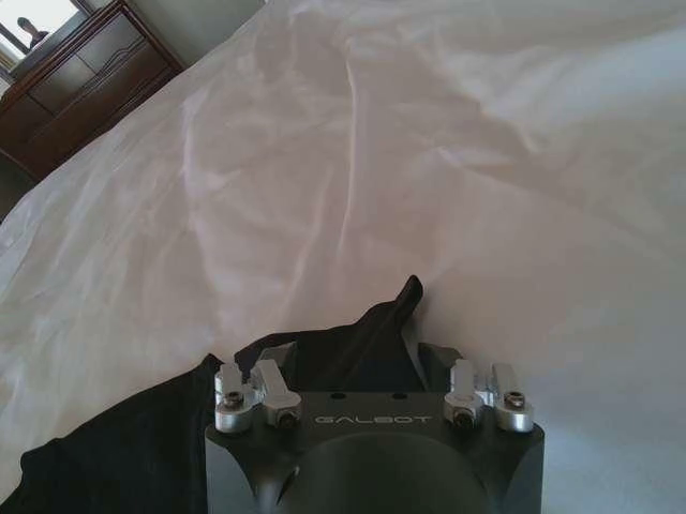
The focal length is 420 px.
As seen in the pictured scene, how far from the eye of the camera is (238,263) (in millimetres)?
388

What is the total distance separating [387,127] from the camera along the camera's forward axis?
0.393 m

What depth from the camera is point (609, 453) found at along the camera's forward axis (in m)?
0.151

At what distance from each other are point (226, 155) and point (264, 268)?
0.234m

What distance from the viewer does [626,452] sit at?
14.8 cm

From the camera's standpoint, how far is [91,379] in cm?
39.3

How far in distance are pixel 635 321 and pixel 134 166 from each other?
802 millimetres

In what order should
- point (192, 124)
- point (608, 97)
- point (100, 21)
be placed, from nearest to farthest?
point (608, 97), point (192, 124), point (100, 21)

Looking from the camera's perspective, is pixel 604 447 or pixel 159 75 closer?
pixel 604 447

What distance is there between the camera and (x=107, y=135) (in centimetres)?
113.2

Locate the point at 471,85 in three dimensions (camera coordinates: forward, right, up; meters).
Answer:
(0.361, 0.115, 0.151)

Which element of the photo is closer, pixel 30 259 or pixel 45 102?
pixel 30 259

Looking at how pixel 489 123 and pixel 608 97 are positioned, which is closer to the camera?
pixel 608 97

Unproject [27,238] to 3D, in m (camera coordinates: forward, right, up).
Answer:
(0.854, -0.638, 0.044)

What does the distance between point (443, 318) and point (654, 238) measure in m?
0.106

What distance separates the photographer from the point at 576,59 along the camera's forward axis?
11.19 inches

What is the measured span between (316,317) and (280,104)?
35.6cm

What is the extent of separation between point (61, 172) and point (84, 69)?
160.3 centimetres

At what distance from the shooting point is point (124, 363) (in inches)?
15.06

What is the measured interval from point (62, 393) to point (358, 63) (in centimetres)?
48.3

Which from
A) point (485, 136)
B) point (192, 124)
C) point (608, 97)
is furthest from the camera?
point (192, 124)

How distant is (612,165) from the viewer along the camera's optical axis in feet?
0.753

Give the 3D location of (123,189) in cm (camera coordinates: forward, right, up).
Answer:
(71.5, -36.7, 12.1)
